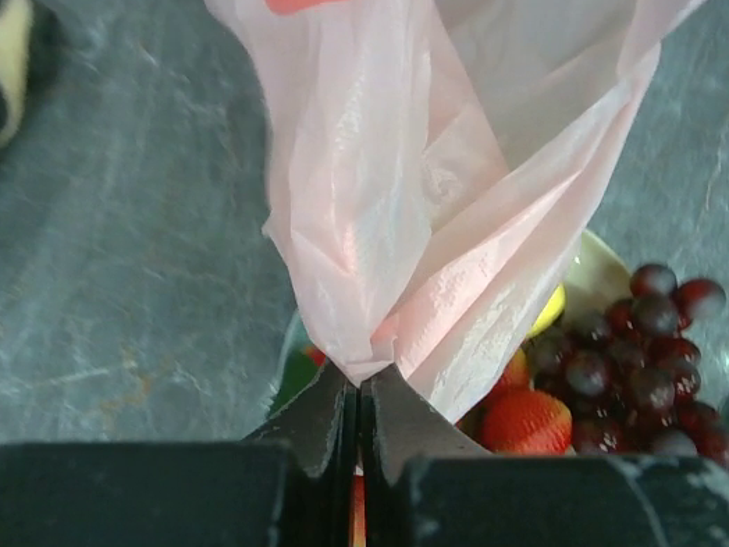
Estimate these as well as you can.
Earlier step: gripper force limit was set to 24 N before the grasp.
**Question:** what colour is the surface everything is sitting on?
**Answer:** Dull grey

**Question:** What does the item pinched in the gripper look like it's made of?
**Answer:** It looks like thin, crinkly plastic film, like a bag.

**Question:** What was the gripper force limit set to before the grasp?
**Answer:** 24 N

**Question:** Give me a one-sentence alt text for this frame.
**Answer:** A gripper holds a crumpled pale pink and white bag above a container of fruit on a grey surface.

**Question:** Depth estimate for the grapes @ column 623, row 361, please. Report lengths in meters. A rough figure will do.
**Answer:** 0.24

